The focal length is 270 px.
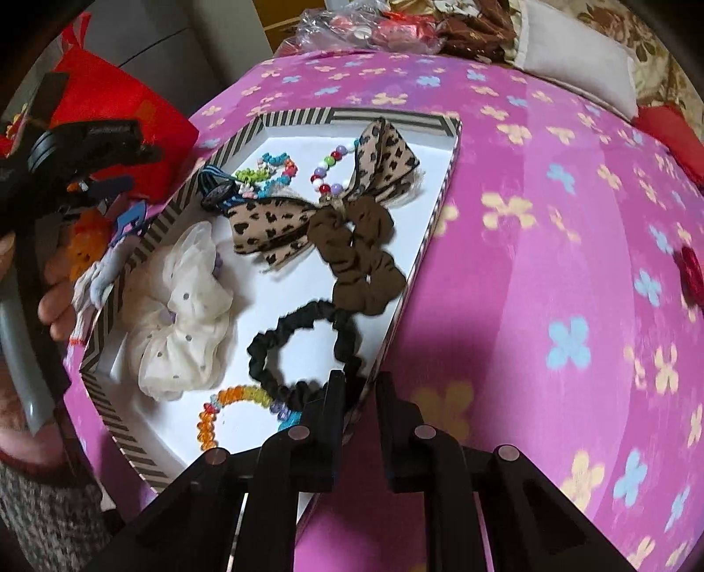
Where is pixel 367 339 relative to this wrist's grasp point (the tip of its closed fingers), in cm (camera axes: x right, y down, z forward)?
(0.6, -2.2, 1.7)

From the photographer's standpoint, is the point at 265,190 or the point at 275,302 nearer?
the point at 275,302

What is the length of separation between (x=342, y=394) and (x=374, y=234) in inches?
3.84

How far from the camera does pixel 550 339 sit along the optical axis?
0.427ft

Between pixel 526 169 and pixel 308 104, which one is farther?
pixel 308 104

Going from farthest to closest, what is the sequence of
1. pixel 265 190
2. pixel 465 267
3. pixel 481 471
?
pixel 265 190 → pixel 465 267 → pixel 481 471

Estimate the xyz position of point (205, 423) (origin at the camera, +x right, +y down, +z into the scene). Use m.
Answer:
(-0.093, 0.070, 0.140)

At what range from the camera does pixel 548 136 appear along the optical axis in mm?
204

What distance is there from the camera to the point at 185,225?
0.213m

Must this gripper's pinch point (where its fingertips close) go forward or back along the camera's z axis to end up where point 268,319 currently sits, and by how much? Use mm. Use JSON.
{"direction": "forward", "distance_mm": 35}

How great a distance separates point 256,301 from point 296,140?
0.194 metres

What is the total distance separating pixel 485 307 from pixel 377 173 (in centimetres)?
11.2

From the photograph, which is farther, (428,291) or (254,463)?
(428,291)

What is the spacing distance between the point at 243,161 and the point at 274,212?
0.475 ft

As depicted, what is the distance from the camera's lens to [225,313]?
15.8 centimetres

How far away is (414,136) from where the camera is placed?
19.9 centimetres

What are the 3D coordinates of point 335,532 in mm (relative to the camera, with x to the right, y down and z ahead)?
(-10, 118, 110)

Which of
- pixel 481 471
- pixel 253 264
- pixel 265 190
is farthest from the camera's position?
pixel 265 190

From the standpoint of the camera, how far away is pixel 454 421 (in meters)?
0.125

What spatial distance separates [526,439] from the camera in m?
0.112

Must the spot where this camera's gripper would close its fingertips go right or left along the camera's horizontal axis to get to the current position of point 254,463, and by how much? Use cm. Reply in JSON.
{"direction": "left", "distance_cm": 3.1}

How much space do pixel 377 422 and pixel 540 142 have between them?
1.036 ft

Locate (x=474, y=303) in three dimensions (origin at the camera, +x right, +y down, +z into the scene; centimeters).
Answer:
(7.0, -0.5, 14.8)

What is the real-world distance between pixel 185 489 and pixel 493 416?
0.139 meters

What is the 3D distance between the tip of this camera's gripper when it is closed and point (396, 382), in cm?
2.3

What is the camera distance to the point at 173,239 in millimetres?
208

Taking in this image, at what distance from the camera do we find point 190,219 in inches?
8.49
